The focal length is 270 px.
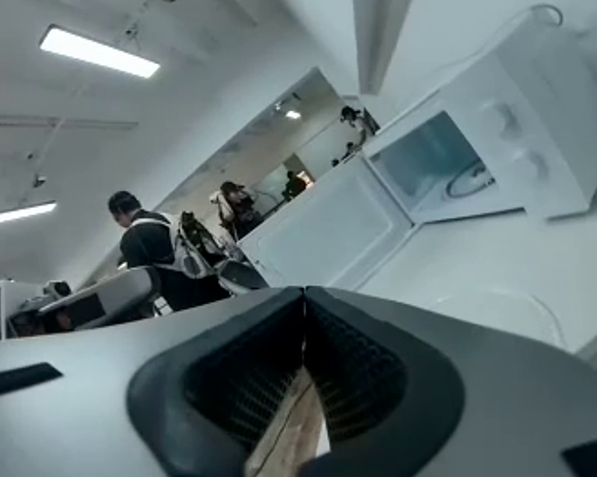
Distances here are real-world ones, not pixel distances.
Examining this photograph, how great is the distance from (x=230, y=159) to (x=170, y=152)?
1135 millimetres

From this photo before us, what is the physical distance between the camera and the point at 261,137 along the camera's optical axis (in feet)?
14.601

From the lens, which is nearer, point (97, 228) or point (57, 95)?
point (57, 95)

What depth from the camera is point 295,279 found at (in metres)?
0.631

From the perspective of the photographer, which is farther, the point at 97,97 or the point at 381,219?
the point at 97,97

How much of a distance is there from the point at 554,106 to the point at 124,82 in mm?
4044

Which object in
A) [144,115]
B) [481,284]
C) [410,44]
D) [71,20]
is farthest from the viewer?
[144,115]

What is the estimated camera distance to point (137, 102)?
133.11 inches

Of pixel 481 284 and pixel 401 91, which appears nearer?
pixel 481 284

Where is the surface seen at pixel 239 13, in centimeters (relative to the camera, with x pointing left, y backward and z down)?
(79.9, -265.4, -276.9)

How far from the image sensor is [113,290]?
199 millimetres

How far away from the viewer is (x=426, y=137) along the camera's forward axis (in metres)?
0.690

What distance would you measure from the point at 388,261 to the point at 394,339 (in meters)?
0.611

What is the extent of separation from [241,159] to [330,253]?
4.393 meters

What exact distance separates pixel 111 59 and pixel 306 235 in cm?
245.7

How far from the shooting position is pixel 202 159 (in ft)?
12.350

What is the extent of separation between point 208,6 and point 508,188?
3416 mm

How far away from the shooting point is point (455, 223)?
1.804ft

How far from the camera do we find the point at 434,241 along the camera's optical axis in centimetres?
57.0

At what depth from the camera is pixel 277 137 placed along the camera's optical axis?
173.40 inches

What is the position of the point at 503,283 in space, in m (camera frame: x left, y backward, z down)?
(-0.270, -0.328, 0.075)

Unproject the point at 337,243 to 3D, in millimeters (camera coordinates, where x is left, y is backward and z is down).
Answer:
(-90, -647, 12)

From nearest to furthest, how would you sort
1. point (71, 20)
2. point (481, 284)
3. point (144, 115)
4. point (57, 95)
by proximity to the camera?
point (481, 284) < point (71, 20) < point (57, 95) < point (144, 115)
